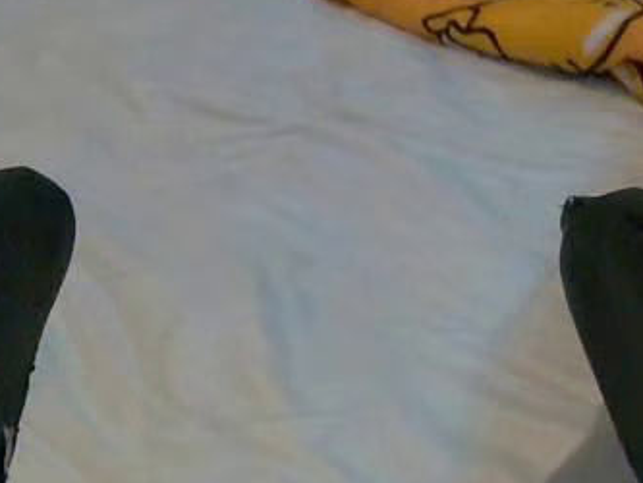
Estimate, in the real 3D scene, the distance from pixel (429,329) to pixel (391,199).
Measured in 3D, the distance from pixel (429,329) to pixel (391,199) is 0.127 m.
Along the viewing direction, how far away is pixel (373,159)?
From the viewpoint of this photo, pixel (373,159) is 0.567 m away.
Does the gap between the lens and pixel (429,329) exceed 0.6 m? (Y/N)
N
